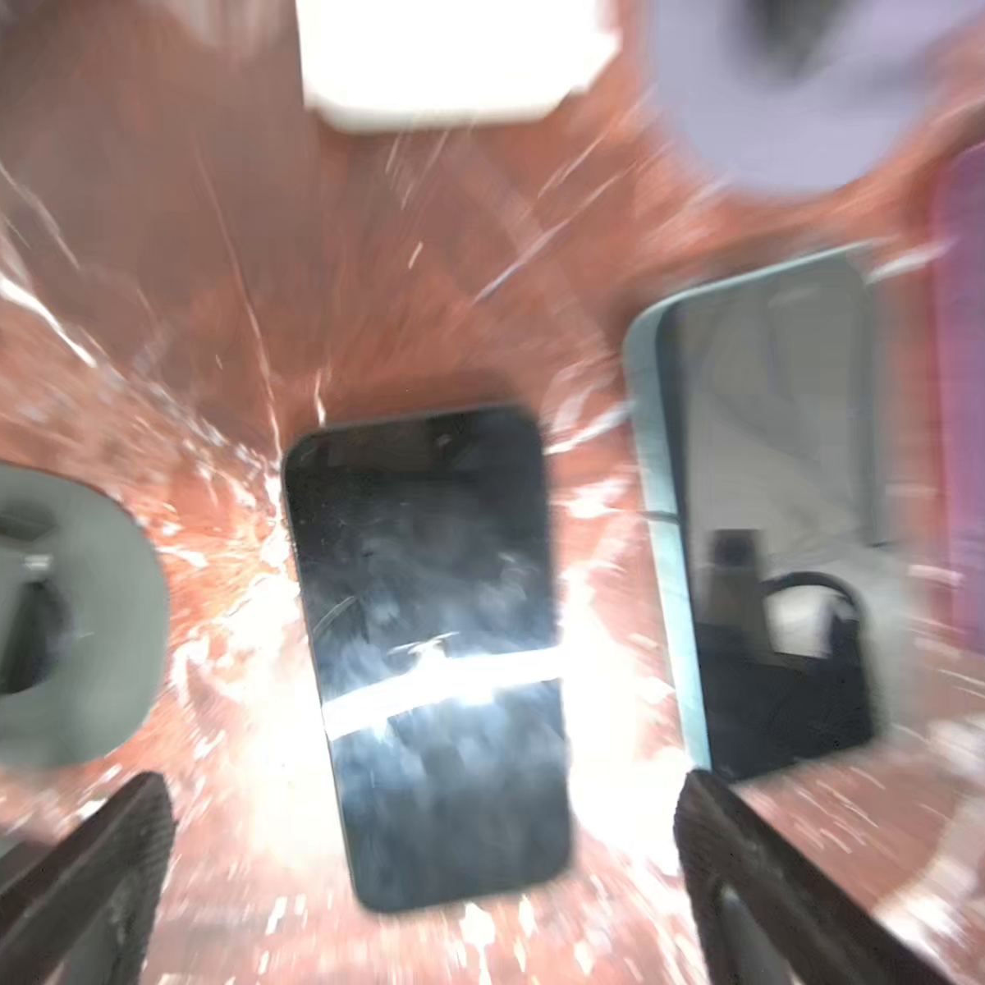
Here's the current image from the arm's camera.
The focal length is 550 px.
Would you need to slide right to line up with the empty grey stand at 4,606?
no
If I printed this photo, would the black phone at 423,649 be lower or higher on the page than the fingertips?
higher
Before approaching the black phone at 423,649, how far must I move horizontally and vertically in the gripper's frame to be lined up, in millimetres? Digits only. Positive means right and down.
(2, 21)
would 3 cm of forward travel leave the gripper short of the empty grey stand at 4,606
yes
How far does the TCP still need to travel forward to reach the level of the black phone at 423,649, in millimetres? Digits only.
61
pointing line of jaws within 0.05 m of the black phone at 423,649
yes
